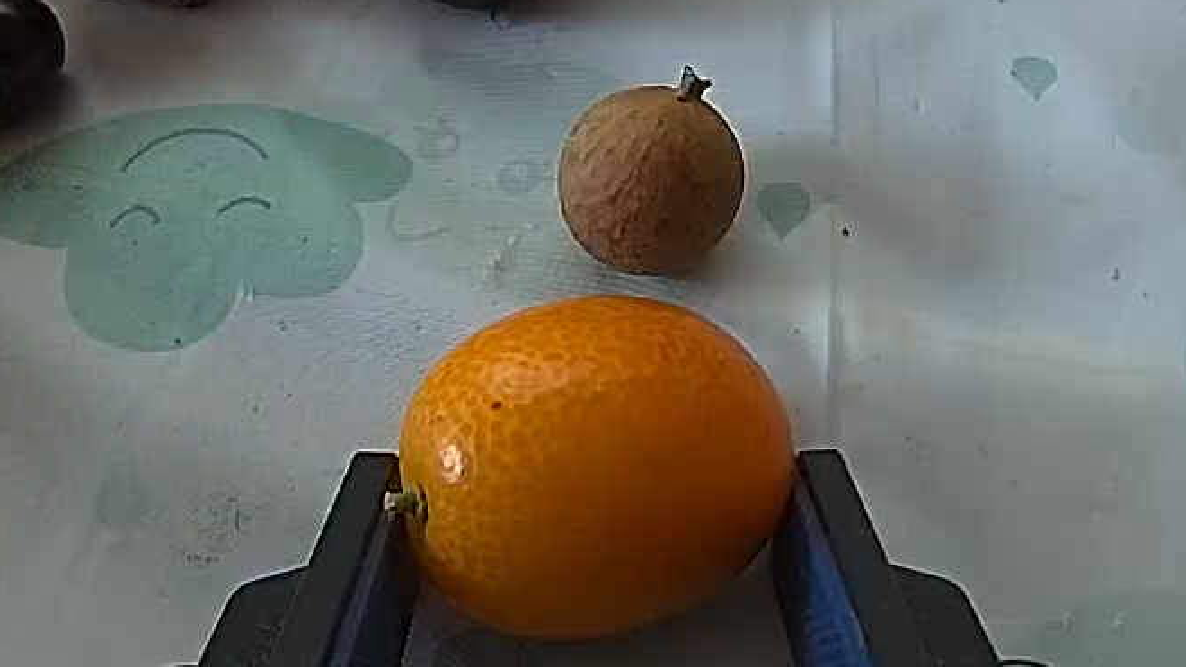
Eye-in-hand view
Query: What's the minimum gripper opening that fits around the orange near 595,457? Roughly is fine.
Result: 4 centimeters
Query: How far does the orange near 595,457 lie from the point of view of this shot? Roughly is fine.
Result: About 10 centimeters.
